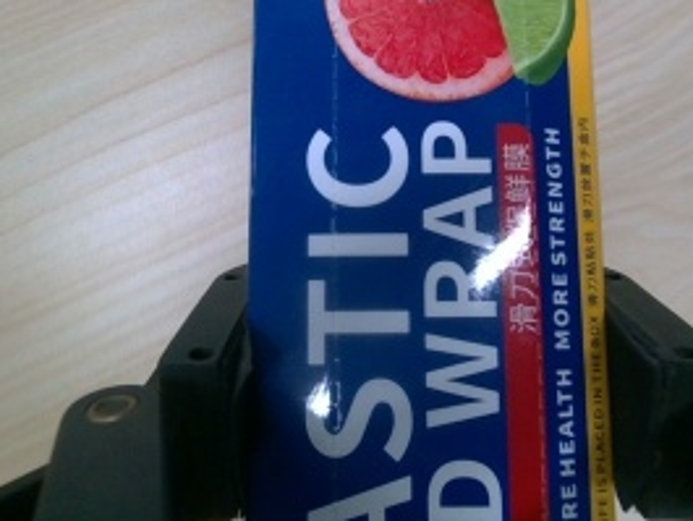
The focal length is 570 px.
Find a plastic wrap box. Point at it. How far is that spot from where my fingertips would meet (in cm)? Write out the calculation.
Where the fingertips would meet: pixel (409, 305), depth ≈ 11.4 cm
Plastic wrap box: pixel (422, 346), depth ≈ 8.2 cm
Ahead = object depth - fingertip depth = 8.2 - 11.4 = -3.2 cm
Right of the fingertips ≈ -0.1 cm
Down from the fingertips ≈ 0.4 cm
Straight-line distance = √(ahead² + right² + down²) = √((-3.2)² + (-0.1)² + 0.4²) = 3.2 cm
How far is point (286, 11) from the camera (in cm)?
8.9
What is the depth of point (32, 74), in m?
0.178
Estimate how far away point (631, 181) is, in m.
0.215
